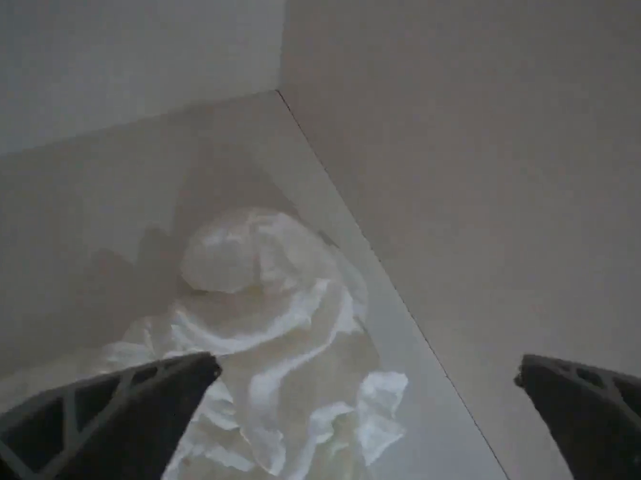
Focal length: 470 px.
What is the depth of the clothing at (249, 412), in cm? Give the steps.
True span ≈ 17.4 cm
Edges: (169, 479), (364, 317)
Span in the image = √((364 - 169)² + (479 - 317)²) = 254 px
Depth = focal length × true span / span in the image = 470 × 17.4 / 254 = 32.2 cm
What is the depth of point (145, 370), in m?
0.091
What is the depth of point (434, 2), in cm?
25.4
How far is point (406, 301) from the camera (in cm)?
40.8
